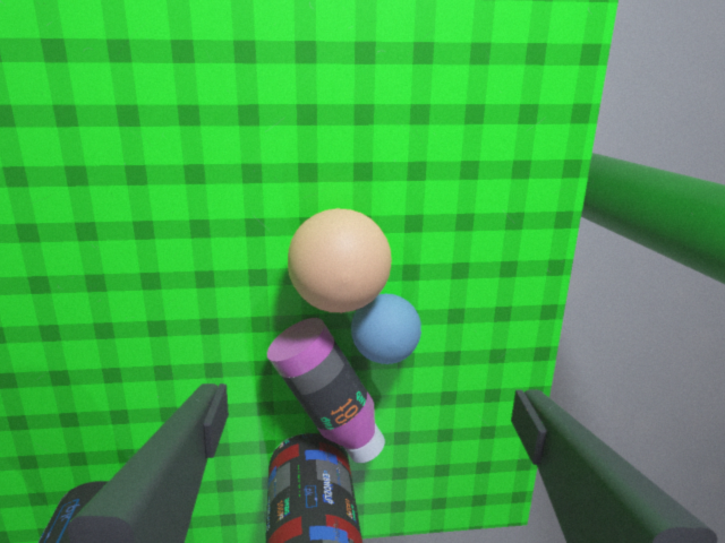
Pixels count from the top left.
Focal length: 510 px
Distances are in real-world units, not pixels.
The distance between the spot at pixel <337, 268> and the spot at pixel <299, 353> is 3 inches.
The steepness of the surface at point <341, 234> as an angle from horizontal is 48 degrees.
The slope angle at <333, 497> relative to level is 90 degrees.
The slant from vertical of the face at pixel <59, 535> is 0 degrees.
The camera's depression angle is 68 degrees.
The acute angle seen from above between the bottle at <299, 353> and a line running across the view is 63 degrees.
